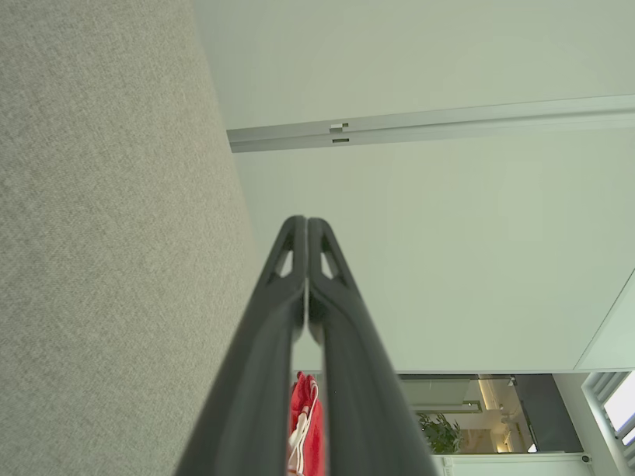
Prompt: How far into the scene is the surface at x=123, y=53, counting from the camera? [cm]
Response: 20.5 centimeters

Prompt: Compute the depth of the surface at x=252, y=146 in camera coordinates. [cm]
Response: 77.0 centimeters

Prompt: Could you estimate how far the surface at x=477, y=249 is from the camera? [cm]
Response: 95.8 centimeters

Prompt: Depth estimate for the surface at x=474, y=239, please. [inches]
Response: 36.7 inches

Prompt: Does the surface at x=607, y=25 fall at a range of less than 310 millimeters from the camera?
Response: no

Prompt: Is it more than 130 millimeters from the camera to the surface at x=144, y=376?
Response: yes

